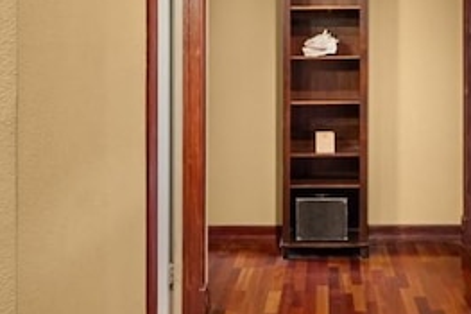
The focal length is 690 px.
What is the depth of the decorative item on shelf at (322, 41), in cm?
502.0
